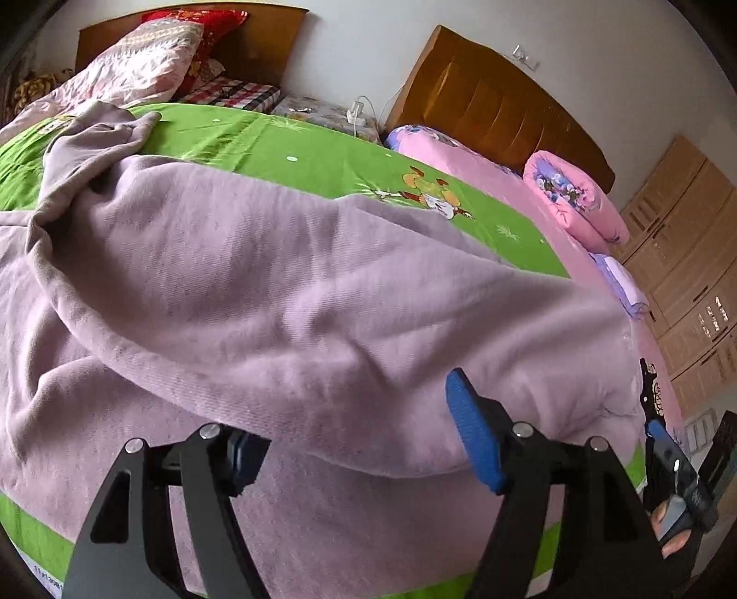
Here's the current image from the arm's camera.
Which is nearer to us in this shot, the spot at (449, 167) or the lilac pants near (286, 295)?
Answer: The lilac pants near (286, 295).
What's farther from the viewpoint: the pink bed near (465, 161) or the spot at (169, 129)?
Answer: The pink bed near (465, 161).
What depth does the camera see the spot at (406, 497) at? Round it.
Answer: Around 13 centimetres.
How much distance separates the camera from the spot at (353, 479)? Round it.
Answer: Around 13 centimetres.
i need the depth for the spot at (309, 99)
Round it.
Answer: Around 115 centimetres.
The spot at (318, 193) is less than 50 centimetres from camera, true?
Answer: Yes.
